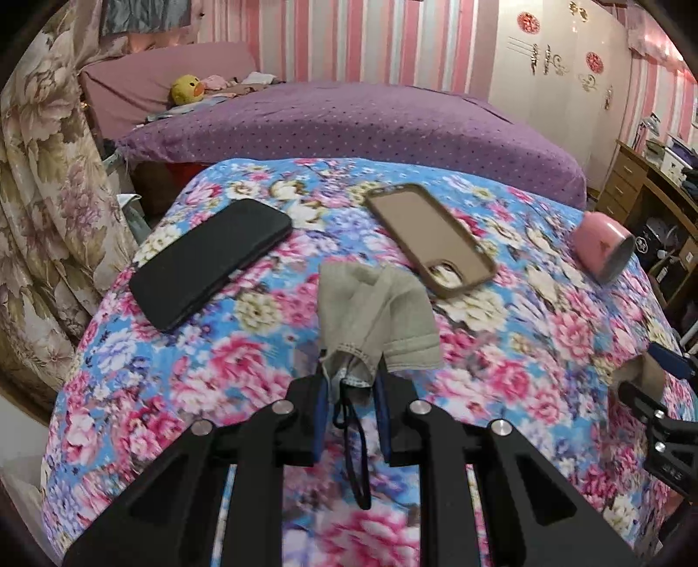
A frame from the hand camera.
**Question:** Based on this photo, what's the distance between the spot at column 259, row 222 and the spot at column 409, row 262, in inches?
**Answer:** 5.5

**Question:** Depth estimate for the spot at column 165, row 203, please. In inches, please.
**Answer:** 39.2

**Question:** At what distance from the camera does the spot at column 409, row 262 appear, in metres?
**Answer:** 0.223

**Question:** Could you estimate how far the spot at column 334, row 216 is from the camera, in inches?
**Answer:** 10.1

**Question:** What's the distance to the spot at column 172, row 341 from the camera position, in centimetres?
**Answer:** 16.1

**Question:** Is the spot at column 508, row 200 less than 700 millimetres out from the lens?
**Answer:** yes

